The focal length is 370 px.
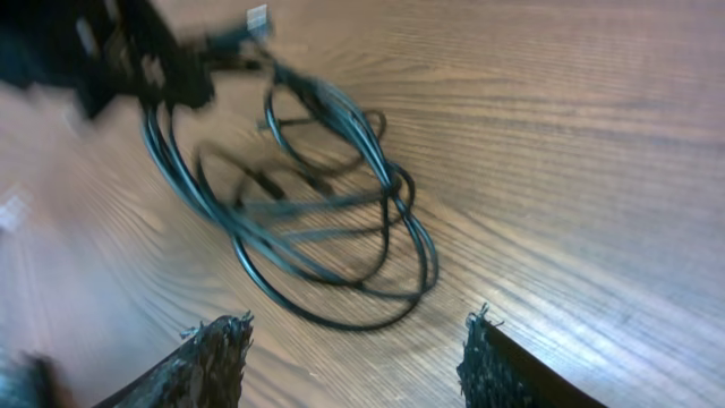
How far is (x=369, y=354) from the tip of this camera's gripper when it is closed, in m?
0.177

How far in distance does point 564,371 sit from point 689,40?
0.237 meters

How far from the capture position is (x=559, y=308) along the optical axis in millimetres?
216

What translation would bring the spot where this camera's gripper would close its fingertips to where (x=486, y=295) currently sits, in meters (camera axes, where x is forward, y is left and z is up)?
(0.143, -0.083, -0.025)

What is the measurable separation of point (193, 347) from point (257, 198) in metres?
0.317

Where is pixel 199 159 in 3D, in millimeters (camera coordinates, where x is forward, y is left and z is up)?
(466, 203, 55)

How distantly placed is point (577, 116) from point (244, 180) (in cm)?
31.9

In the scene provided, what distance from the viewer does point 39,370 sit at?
412 mm

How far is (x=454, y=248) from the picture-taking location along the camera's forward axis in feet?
0.856

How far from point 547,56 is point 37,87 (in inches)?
13.16

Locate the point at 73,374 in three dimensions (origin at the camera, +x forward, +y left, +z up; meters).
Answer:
(0.398, 0.313, -0.188)

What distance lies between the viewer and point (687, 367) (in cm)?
18.1

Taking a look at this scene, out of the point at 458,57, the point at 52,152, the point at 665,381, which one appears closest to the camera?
the point at 665,381

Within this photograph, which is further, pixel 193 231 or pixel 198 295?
pixel 193 231

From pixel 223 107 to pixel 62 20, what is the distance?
347 mm

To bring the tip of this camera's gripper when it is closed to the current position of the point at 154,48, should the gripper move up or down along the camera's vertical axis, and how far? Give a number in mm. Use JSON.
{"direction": "up", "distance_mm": 113}

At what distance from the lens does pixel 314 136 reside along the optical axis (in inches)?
15.08

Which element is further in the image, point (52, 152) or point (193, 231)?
point (52, 152)

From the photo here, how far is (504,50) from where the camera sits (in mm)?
318

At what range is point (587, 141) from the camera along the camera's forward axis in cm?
25.1

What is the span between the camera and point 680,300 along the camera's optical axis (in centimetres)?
19.2

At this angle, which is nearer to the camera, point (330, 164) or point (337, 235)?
point (337, 235)

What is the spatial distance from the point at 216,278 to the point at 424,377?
0.730 feet

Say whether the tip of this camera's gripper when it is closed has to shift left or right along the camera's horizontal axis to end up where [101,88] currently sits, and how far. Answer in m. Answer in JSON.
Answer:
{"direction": "left", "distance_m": 0.122}

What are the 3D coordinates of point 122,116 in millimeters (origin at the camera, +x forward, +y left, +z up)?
(648, 421, 153)

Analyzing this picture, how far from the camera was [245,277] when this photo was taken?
34.2cm

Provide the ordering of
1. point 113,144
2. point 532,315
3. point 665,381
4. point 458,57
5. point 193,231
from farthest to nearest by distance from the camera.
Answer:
1. point 113,144
2. point 193,231
3. point 458,57
4. point 532,315
5. point 665,381
